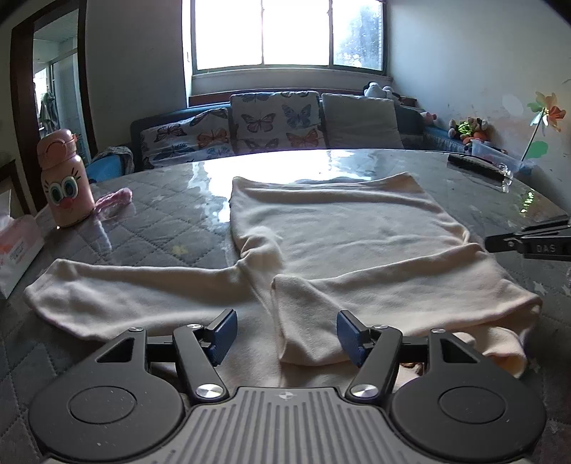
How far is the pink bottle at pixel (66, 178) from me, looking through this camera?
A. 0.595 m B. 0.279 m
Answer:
B
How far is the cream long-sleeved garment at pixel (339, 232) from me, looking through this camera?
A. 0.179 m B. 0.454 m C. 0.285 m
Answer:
C
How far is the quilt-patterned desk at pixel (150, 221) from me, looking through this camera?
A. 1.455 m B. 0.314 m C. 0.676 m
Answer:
B
